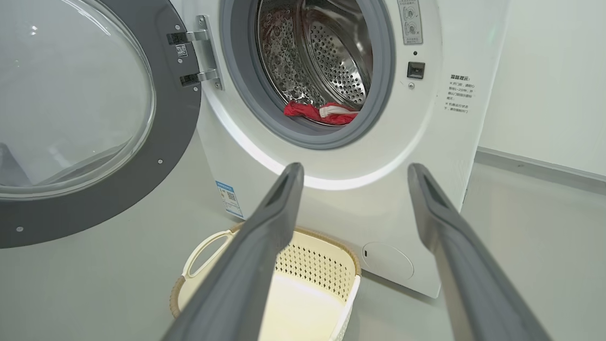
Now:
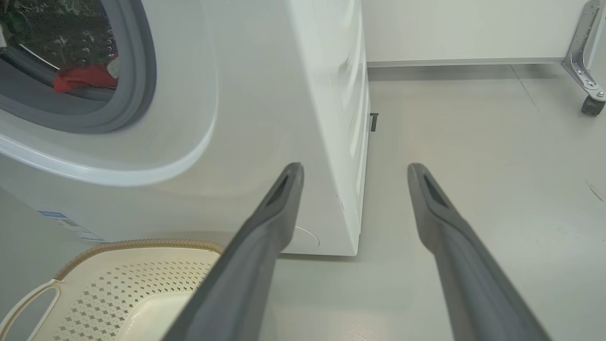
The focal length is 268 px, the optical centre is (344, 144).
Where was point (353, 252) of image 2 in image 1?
[435, 295]
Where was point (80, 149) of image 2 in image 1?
[282, 152]
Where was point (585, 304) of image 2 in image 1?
out of view
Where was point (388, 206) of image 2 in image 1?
hidden
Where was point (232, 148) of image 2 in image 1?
[396, 184]
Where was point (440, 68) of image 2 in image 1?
[532, 166]
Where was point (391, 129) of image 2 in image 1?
[478, 206]
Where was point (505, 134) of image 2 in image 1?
[589, 244]
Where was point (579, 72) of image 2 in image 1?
out of view
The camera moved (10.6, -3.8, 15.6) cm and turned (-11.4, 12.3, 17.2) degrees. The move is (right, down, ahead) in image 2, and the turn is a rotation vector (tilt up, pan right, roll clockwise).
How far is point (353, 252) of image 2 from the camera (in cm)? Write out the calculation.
In image 1: (435, 295)
Lens distortion: small
With the camera's turn undone = (435, 295) rotated by (11.4, -12.3, -17.2) degrees = (398, 205)
Parallax in y = 205 - 252 = -47 px
Pixels from centre = 205 - 144 = 61 px
Depth = (focal length · move down - pixels from centre · move ahead) / parallax = (268 · (-3.8) - 61 · 15.6) / (-47) = (-1018.4 - 951.6) / (-47) = -1970 / (-47) = 41.9 cm
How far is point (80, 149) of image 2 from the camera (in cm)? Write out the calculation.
In image 1: (282, 152)
Lens distortion: too large to triangulate
Depth ≈ 33.0 cm
